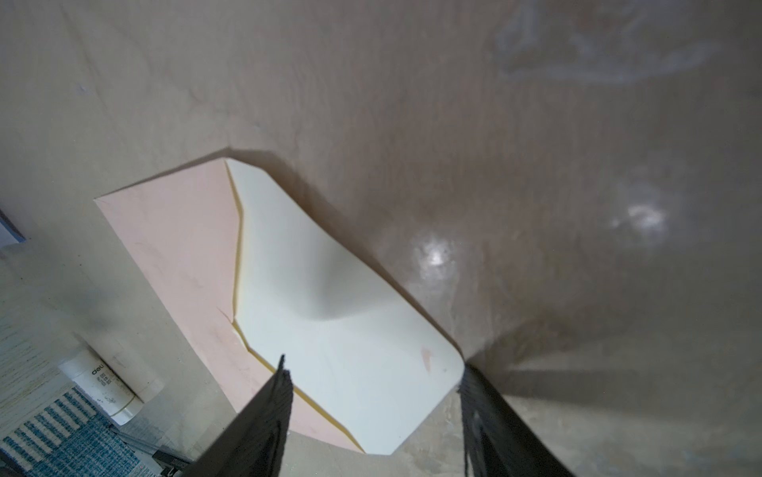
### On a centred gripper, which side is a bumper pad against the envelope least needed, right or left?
right

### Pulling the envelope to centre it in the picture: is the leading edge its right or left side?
right

